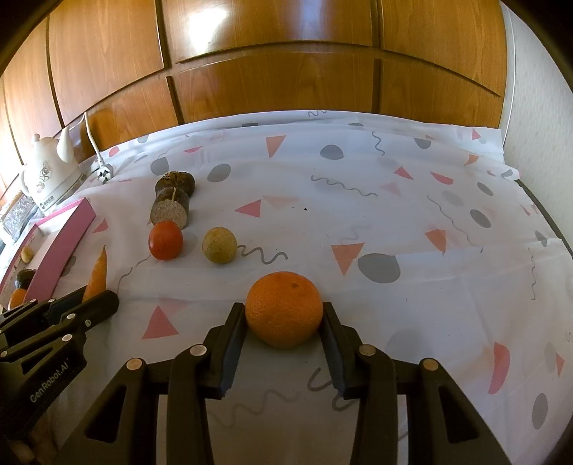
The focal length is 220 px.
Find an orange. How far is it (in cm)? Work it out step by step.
Pixel: (283, 306)
Edges: (249, 326), (318, 291)
Span in the image = √((318 − 249)² + (326 − 291)²) = 77 px
Actual span ≈ 3.7 cm
Depth = focal length × actual span ÷ span in the image = 220 × 3.7 ÷ 77 = 10.6 cm
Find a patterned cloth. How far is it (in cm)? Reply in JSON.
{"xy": [410, 226], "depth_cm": 16.2}
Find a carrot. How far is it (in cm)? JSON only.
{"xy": [98, 278], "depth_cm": 12.6}
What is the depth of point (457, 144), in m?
0.284
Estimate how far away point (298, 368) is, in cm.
10.0
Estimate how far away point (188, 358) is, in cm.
7.0
